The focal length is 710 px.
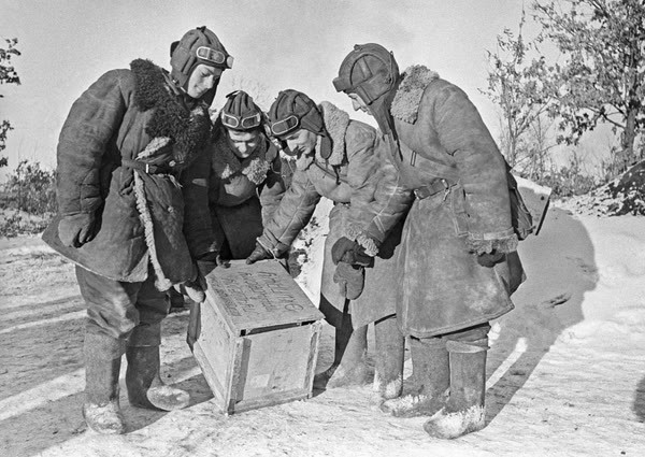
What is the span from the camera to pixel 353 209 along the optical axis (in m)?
3.93

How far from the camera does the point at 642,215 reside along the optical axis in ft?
25.7

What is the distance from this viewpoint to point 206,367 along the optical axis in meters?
4.12

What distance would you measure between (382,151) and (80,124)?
5.31 ft

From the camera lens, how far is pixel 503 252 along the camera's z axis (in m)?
3.24

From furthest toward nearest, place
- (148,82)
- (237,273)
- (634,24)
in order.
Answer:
(634,24), (237,273), (148,82)

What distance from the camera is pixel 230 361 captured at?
3727 mm

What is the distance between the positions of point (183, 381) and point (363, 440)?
56.7 inches

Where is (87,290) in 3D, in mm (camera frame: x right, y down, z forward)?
(-1178, 313, 3576)

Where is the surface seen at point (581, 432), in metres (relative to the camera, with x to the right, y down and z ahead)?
(1.33, 1.05, 3.68)

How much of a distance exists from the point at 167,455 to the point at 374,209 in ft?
5.32

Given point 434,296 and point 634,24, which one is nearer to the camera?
point 434,296

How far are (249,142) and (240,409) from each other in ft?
4.99

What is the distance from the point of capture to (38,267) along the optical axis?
27.1 ft

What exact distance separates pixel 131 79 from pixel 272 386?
1797 mm

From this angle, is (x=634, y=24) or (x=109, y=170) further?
(x=634, y=24)

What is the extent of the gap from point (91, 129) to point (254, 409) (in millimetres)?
1739

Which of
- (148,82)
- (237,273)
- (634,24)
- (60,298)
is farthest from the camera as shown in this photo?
(634,24)

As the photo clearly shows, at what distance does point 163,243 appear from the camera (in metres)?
3.60

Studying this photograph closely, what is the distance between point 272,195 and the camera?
4.62 meters

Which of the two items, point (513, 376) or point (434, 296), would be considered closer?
point (434, 296)

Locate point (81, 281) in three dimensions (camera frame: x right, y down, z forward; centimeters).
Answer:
(-122, 27, 360)

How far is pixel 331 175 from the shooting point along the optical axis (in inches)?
162
